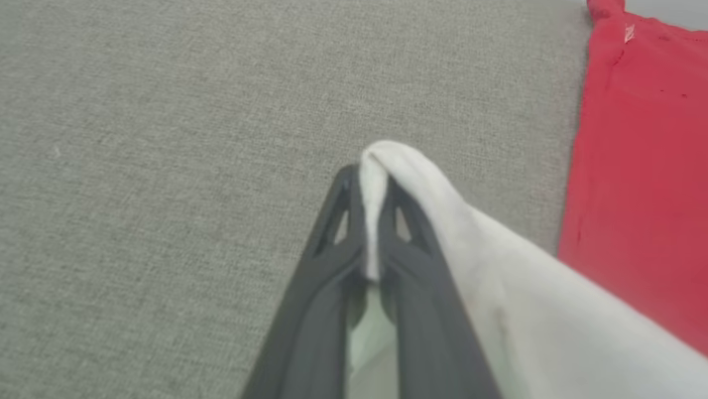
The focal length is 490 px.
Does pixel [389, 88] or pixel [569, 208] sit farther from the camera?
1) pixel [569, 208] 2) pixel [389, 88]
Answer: 2)
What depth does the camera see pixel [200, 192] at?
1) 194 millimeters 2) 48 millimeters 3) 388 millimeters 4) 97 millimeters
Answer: 1)
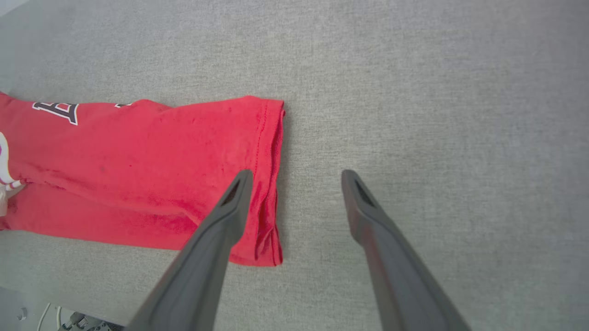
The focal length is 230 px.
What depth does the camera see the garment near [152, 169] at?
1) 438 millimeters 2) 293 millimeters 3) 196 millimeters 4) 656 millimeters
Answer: 3)
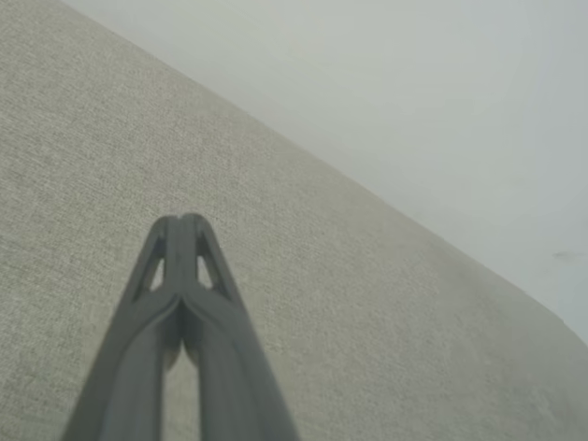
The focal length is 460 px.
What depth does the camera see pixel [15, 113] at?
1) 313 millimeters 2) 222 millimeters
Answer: 2)
